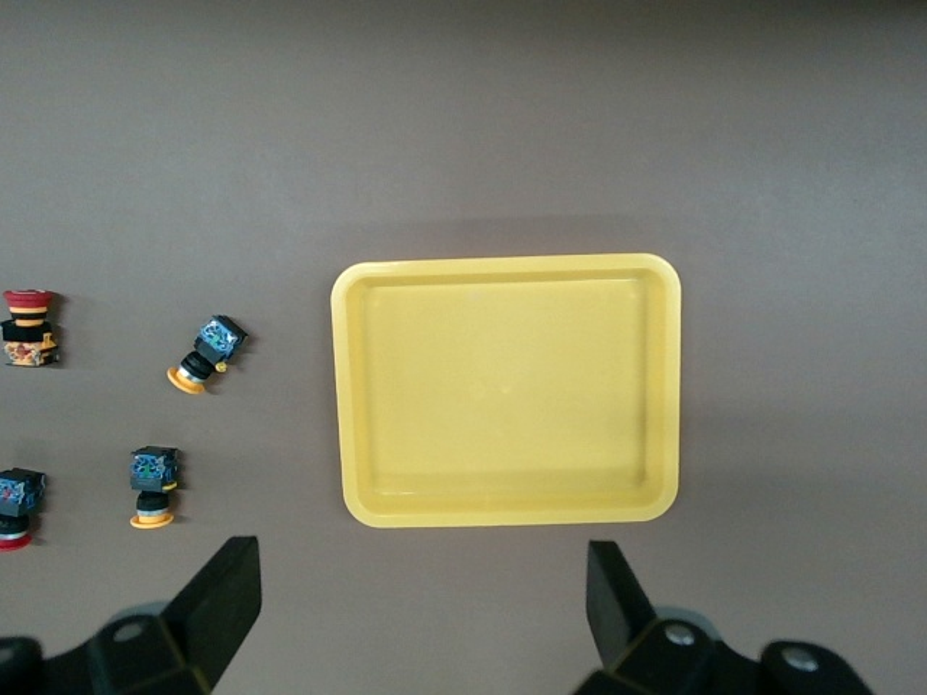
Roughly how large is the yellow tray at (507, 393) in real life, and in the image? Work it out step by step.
Actual span: about 33.5 cm
Opposite edges: (337, 395), (680, 387)
Span in the image = sqrt((680 - 337)^2 + (395 - 387)^2) = 343 px
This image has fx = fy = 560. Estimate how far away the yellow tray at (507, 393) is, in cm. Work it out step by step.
Depth = focal length * actual span / span in the image = 560 * 33.5 / 343 = 54.7 cm
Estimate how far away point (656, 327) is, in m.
0.55
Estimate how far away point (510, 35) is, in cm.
53.3
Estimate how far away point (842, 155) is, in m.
0.54
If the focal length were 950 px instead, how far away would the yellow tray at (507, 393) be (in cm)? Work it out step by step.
Depth = focal length * actual span / span in the image = 950 * 33.5 / 343 = 92.8 cm
